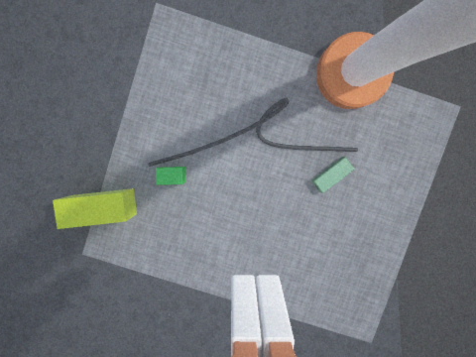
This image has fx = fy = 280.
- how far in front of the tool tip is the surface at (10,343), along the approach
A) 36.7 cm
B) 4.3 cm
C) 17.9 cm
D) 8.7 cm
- C
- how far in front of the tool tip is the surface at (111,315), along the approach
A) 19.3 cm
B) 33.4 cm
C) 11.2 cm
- A
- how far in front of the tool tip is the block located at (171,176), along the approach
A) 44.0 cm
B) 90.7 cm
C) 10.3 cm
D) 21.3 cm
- D
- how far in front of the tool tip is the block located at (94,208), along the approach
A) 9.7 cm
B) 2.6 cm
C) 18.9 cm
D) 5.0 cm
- C
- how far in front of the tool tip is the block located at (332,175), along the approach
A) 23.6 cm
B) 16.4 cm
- A
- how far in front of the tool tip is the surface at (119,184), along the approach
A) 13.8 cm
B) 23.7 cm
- B
